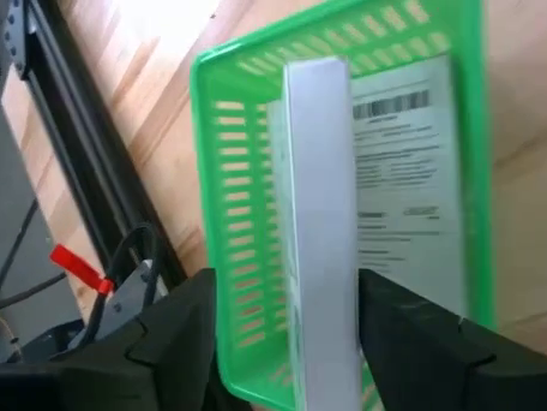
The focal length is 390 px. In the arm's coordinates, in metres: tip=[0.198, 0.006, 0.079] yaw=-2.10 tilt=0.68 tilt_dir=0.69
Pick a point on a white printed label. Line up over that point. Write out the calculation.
White printed label: pixel (402, 178)
Going straight down, the gripper lands at: (370, 247)
Gap right in the image ≈ 0.012 m
Gap up in the image ≈ 0.028 m
Image right, in the arm's axes = (cos(yaw), sin(yaw)) = (cos(-2.10), sin(-2.10)) = (-0.505, -0.863)
Image up, in the arm's axes = (-sin(yaw), cos(yaw)) = (0.863, -0.505)
Move = gap right × image right + gap up × image up = 0.012 × (-0.505, -0.863) + 0.028 × (0.863, -0.505) = (0.018, -0.024) m
Target = tip + move = (0.198, 0.006) + (0.018, -0.024) = (0.216, -0.018) m
Distance to move = √(0.018² + (-0.024)²) = 0.030 m
Lined up already (within 0.02 m)? 0.030 ≥ 0.02, so no
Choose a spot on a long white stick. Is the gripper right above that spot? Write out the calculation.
Long white stick: pixel (319, 238)
Going straight down, the gripper lands at: (370, 247)
Gap right in the image ≈ 0.015 m (measured in the arm's xy plane; from this camera angle, the point appears left of the landing spot)
Gap up in the image ≈ 0.016 m
Image right, in the arm's axes = (cos(yaw), sin(yaw)) = (cos(-2.10), sin(-2.10)) = (-0.505, -0.863)
Image up, in the arm's axes = (-sin(yaw), cos(yaw)) = (0.863, -0.505)
Move = gap right × image right + gap up × image up = 0.015 × (-0.505, -0.863) + 0.016 × (0.863, -0.505) = (0.006, -0.021) m
Target = tip + move = (0.198, 0.006) + (0.006, -0.021) = (0.204, -0.015) m
Distance to move = √(0.006² + (-0.021)²) = 0.022 m
Lined up (within 0.02 m)? 0.022 ≥ 0.02, so no
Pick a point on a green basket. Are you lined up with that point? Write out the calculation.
Green basket: pixel (248, 214)
Going straight down, the gripper lands at: (370, 247)
Gap right in the image ≈ -0.058 m
Gap up in the image ≈ 0.010 m
Image right, in the arm's axes = (cos(yaw), sin(yaw)) = (cos(-2.10), sin(-2.10)) = (-0.505, -0.863)
Image up, in the arm's axes = (-sin(yaw), cos(yaw)) = (0.863, -0.505)
Move = gap right × image right + gap up × image up = -0.058 × (-0.505, -0.863) + 0.010 × (0.863, -0.505) = (0.038, 0.045) m
Target = tip + move = (0.198, 0.006) + (0.038, 0.045) = (0.236, 0.051) m
Distance to move = √(0.038² + 0.045²) = 0.059 m
Lined up (within 0.02 m)? 0.059 ≥ 0.02, so no
